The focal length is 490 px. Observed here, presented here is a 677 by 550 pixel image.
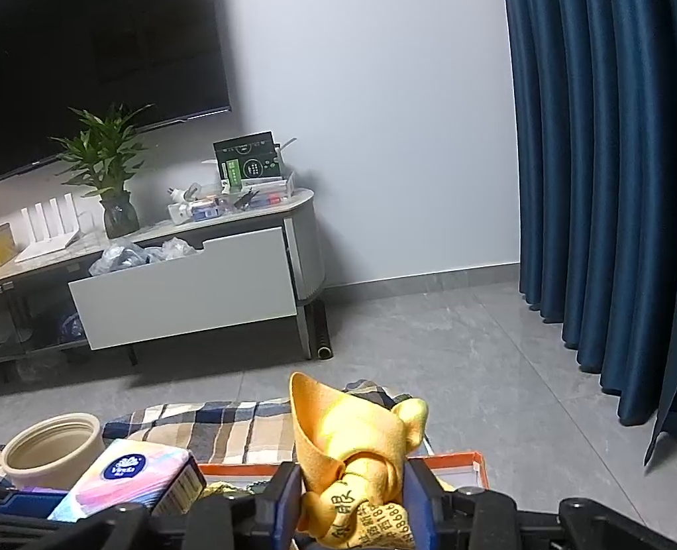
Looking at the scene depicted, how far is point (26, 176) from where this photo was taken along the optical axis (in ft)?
5.051

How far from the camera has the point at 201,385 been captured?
1.391 meters

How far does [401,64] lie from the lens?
1535 mm

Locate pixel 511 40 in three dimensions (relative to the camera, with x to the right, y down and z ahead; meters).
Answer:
(0.527, -0.757, 1.356)

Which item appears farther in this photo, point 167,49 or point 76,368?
point 76,368

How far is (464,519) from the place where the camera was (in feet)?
0.300

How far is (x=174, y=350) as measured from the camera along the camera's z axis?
5.342ft

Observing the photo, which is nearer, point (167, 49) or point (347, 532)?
point (347, 532)

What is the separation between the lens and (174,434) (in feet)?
1.562

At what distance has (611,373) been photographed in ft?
3.334

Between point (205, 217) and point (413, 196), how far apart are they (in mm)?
725

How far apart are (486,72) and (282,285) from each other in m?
1.011

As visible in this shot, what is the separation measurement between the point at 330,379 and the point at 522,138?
0.938 meters

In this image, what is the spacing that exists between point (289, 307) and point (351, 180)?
1.913 feet

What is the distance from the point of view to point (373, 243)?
5.765ft

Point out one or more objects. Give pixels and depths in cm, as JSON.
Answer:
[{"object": "knotted yellow plush toy", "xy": [355, 451], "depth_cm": 13.5}]

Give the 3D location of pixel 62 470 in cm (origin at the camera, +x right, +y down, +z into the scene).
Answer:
(-19.3, 12.7, 28.1)

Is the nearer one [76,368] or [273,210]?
[273,210]
